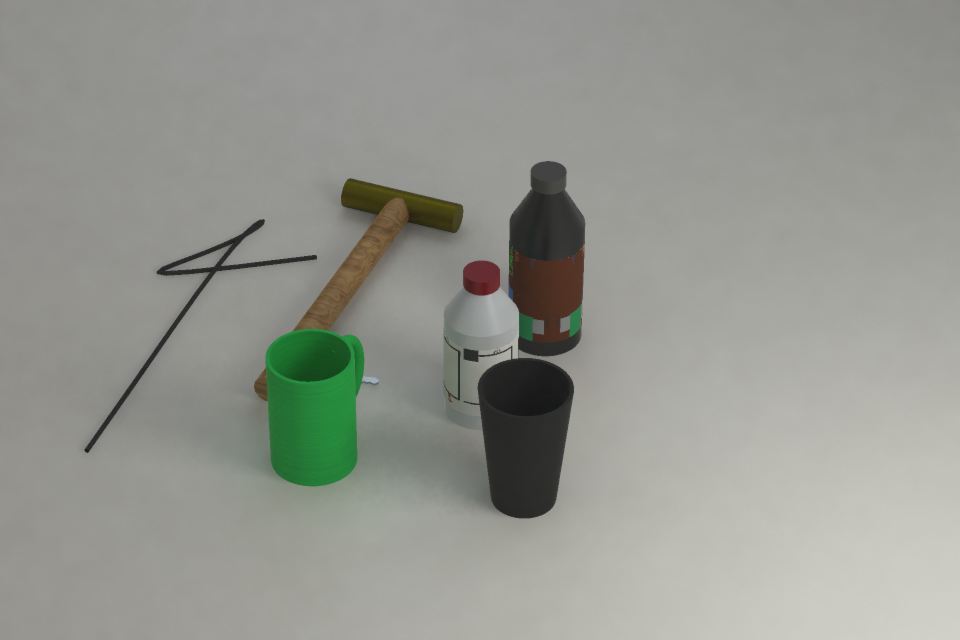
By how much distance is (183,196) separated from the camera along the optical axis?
2.59m

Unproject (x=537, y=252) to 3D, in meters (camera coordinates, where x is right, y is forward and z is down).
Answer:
(0.048, 2.335, -0.056)

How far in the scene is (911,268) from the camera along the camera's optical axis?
8.217 ft

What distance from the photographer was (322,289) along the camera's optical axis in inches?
97.44

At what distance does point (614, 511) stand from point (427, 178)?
1.614 feet

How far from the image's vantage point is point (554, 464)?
220.8cm

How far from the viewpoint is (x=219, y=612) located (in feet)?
7.05

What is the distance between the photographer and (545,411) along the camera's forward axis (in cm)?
223.5

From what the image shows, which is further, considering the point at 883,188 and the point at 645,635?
the point at 883,188

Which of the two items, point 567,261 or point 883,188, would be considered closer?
point 567,261

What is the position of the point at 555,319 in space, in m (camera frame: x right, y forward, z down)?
(0.064, 2.378, 0.000)

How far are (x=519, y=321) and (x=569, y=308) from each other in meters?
0.04

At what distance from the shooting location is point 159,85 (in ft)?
8.97

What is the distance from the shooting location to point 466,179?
2.61 meters

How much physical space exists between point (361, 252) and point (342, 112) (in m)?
0.27

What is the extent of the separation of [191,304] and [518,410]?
365 millimetres

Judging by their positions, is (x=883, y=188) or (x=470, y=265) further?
(x=883, y=188)
